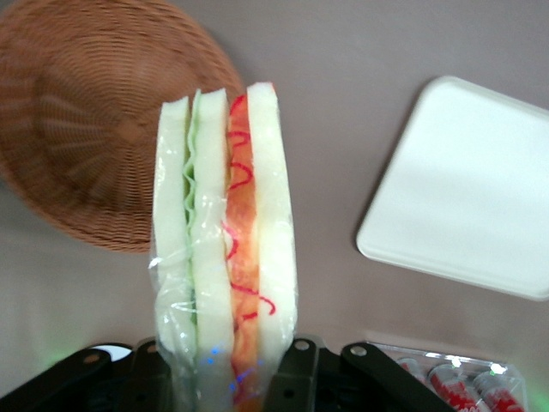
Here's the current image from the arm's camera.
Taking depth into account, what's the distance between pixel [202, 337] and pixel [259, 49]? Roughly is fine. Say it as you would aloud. Thirty-six centimetres
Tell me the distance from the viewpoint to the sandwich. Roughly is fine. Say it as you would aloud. Eleven centimetres
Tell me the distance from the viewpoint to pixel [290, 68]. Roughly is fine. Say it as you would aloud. Thirty-nine centimetres
